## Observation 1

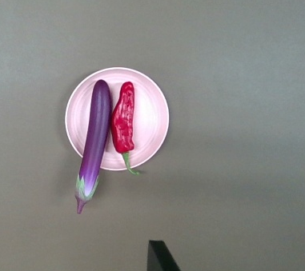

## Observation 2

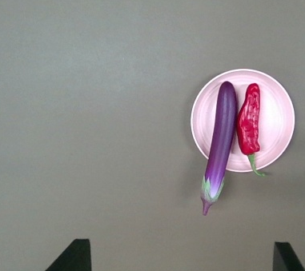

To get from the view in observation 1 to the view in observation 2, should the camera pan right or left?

Left

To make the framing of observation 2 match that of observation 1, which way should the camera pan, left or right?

Right

